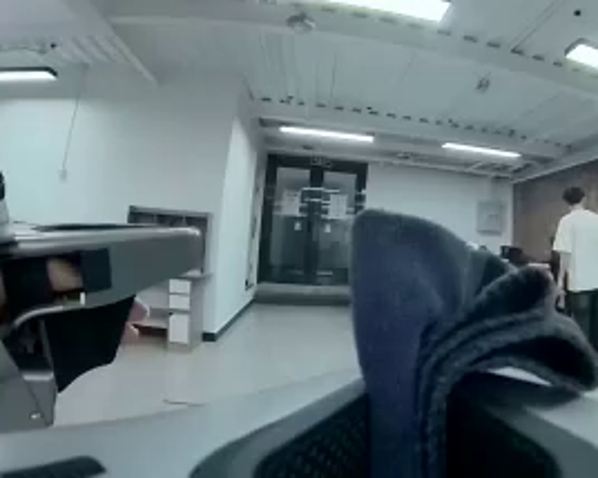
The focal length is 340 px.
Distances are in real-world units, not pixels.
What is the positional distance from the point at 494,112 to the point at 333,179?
2.677 meters

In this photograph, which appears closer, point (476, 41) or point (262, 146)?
point (476, 41)

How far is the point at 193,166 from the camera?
12.008 feet

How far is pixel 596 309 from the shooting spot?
2195mm

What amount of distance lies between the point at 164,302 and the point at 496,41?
3.995 metres

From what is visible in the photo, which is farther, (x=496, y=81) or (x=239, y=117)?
(x=239, y=117)

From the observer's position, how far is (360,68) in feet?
10.393

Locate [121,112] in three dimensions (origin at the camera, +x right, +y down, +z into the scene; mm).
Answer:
(-2073, -1350, 3723)

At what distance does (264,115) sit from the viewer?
4412 millimetres

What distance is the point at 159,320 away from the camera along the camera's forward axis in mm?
3580

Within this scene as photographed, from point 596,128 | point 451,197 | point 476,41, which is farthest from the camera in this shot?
point 451,197

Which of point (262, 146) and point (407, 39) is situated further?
point (262, 146)

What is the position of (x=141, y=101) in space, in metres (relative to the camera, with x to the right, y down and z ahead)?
(-1.844, -1.478, 3.715)

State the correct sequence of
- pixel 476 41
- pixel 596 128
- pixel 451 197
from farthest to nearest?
1. pixel 451 197
2. pixel 596 128
3. pixel 476 41

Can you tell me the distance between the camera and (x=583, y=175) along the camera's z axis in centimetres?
375.0

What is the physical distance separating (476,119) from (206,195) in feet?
11.561

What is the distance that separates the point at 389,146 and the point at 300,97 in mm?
1491

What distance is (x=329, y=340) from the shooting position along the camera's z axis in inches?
149.27

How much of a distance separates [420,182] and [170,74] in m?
3.722

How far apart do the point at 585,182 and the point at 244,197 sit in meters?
4.956

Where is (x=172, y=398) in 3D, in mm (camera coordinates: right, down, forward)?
(-895, 1073, 2301)

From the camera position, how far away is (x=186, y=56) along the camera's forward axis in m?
3.413

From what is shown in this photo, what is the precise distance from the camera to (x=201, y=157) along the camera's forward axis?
366.0cm
